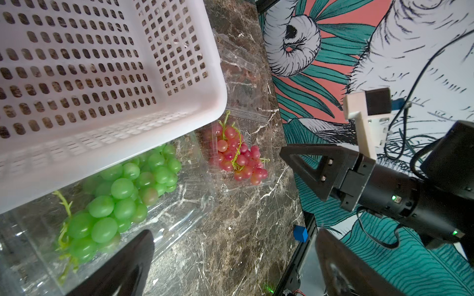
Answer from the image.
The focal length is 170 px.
Question: sideways and vertical correction to aim the gripper at the white basket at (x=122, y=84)? Give it in centimeters.
Answer: 14.7 centimetres to the left, 5.4 centimetres up

Question: Would the hand remain short of the white basket following a 20 centimetres forward move along its axis? (Y/N)
Answer: N

